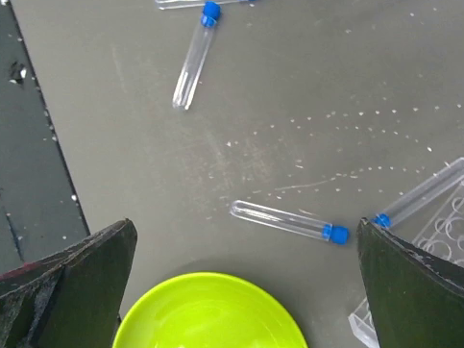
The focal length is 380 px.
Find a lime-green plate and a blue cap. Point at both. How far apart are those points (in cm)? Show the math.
Lime-green plate: at (207, 340), depth ~ 28.5 cm
Blue cap: at (210, 14), depth ~ 29.2 cm
Difference in the image plane ~ 25.0 cm
Depth difference = 29.2 - 28.5 = 0.7 cm
Total distance = sqrt(difference in the image plane**2 + depth difference**2) = sqrt(25.0**2 + 0.7**2) = 25.0 cm
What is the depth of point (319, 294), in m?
0.279
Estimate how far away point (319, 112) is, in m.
0.285
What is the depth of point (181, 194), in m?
0.297
